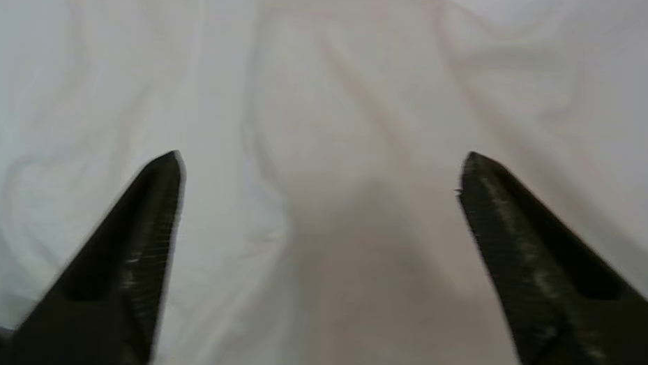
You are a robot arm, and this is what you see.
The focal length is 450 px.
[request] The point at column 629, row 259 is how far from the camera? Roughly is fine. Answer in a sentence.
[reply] The distance from the camera to the point at column 629, row 259 is 12 in.
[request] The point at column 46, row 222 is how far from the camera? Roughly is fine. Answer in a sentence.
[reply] The distance from the camera to the point at column 46, row 222 is 13 in.
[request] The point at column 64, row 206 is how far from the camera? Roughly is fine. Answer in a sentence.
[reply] The distance from the camera to the point at column 64, row 206 is 13 in.
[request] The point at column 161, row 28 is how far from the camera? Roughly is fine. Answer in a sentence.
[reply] The distance from the camera to the point at column 161, row 28 is 14 in.
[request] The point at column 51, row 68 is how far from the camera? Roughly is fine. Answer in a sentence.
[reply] The distance from the camera to the point at column 51, row 68 is 14 in.
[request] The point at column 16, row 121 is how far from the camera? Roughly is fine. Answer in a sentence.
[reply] The distance from the camera to the point at column 16, row 121 is 13 in.
